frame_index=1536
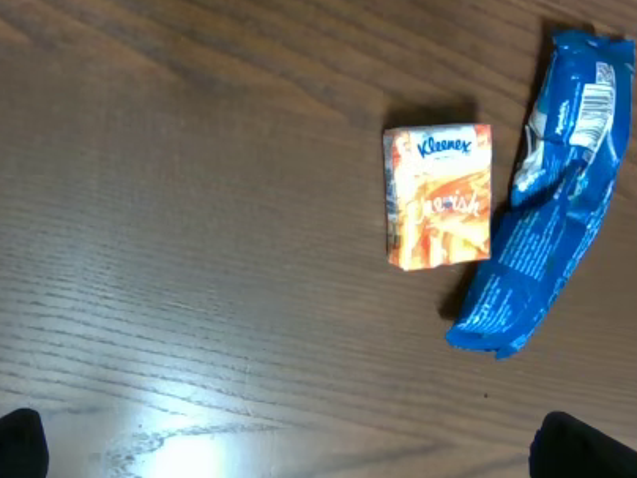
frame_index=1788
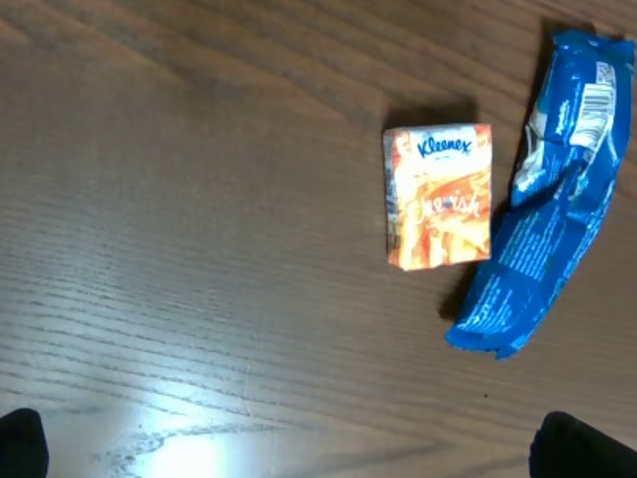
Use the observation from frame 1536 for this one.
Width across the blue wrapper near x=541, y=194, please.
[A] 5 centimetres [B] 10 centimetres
A

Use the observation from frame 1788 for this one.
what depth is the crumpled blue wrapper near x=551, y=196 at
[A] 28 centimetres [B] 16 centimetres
A

